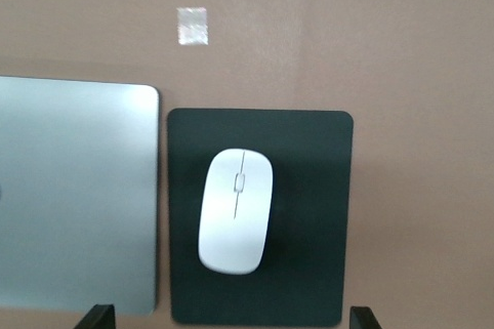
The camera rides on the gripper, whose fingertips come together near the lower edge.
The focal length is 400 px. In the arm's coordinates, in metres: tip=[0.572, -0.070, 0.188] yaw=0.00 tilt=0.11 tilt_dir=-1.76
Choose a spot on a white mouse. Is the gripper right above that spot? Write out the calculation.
White mouse: at (236, 207)
Where the gripper would land: (251, 194)
Error right in the image ≈ -0.013 m
Error up in the image ≈ -0.011 m
Image right, in the arm's axes = (cos(yaw), sin(yaw)) = (cos(0.00), sin(0.00)) = (1.000, 0.000)
Image up, in the arm's axes = (-sin(yaw), cos(yaw)) = (0.000, 1.000)
Move = error right × image right + error up × image up = -0.013 × (1.000, 0.000) + (-0.011) × (0.000, 1.000) = (-0.013, -0.011) m
Goal = tip + move = (0.572, -0.070) + (-0.013, -0.011) = (0.559, -0.081) m
Length of the move = √((-0.013)² + (-0.011)²) = 0.017 m
Lined up (within 0.02 m)? 0.017 < 0.02, so yes
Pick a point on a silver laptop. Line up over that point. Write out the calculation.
Silver laptop: at (42, 165)
Where the gripper would land: (251, 194)
Error right in the image ≈ -0.182 m
Error up in the image ≈ 0.030 m
Image right, in the arm's axes = (cos(yaw), sin(yaw)) = (cos(0.00), sin(0.00)) = (1.000, 0.000)
Image up, in the arm's axes = (-sin(yaw), cos(yaw)) = (0.000, 1.000)
Move = error right × image right + error up × image up = -0.182 × (1.000, 0.000) + 0.030 × (0.000, 1.000) = (-0.182, 0.030) m
Goal = tip + move = (0.572, -0.070) + (-0.182, 0.030) = (0.390, -0.040) m
Length of the move = √((-0.182)² + 0.030²) = 0.184 m
Lined up to begin with (within 0.02 m)? 0.184 ≥ 0.02, so no
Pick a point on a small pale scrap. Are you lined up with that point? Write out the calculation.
Small pale scrap: at (192, 17)
Where the gripper would land: (251, 194)
Error right in the image ≈ -0.046 m
Error up in the image ≈ 0.151 m
Image right, in the arm's axes = (cos(yaw), sin(yaw)) = (cos(0.00), sin(0.00)) = (1.000, 0.000)
Image up, in the arm's axes = (-sin(yaw), cos(yaw)) = (0.000, 1.000)
Move = error right × image right + error up × image up = -0.046 × (1.000, 0.000) + 0.151 × (0.000, 1.000) = (-0.046, 0.151) m
Goal = tip + move = (0.572, -0.070) + (-0.046, 0.151) = (0.526, 0.081) m
Length of the move = √((-0.046)² + 0.151²) = 0.158 m
Lined up (within 0.02 m)? 0.158 ≥ 0.02, so no
